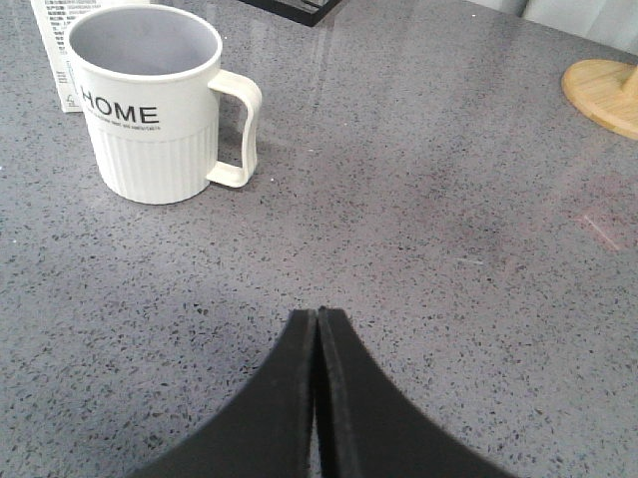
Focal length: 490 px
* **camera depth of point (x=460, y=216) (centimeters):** 35
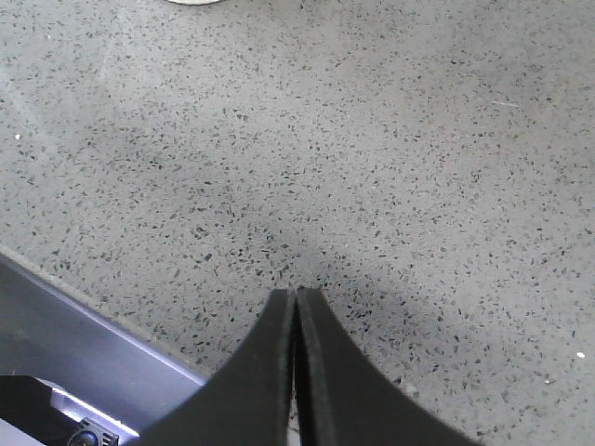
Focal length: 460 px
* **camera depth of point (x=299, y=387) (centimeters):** 10
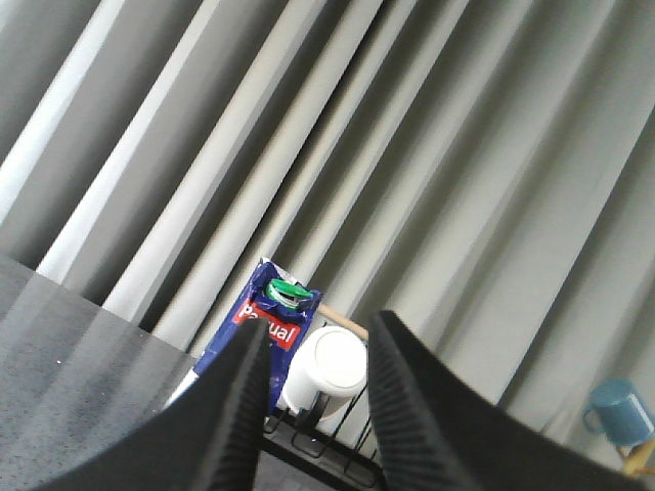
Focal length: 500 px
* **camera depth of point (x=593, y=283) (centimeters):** 91
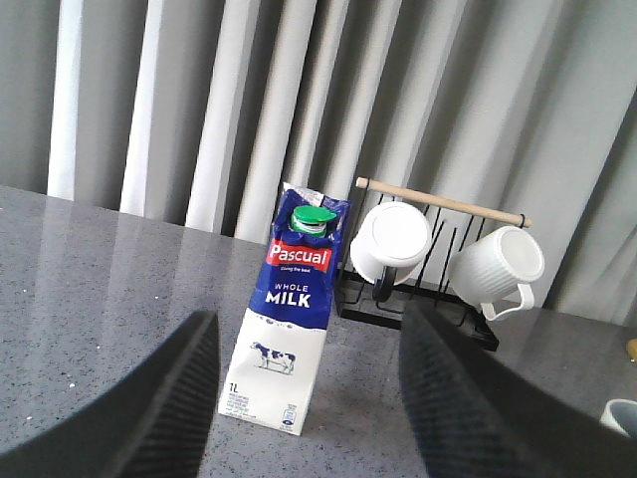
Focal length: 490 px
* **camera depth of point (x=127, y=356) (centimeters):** 47
